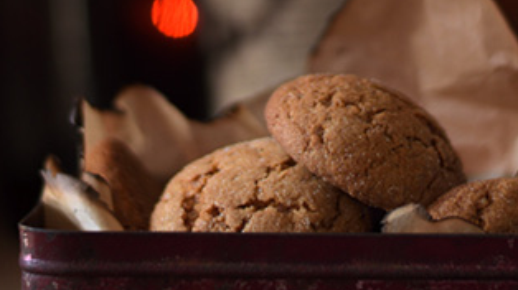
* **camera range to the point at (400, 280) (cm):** 45.5
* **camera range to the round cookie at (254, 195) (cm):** 48.8
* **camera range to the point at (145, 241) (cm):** 45.5
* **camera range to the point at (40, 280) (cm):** 46.4
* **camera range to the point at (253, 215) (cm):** 48.4
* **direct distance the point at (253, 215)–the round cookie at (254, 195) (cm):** 0.7
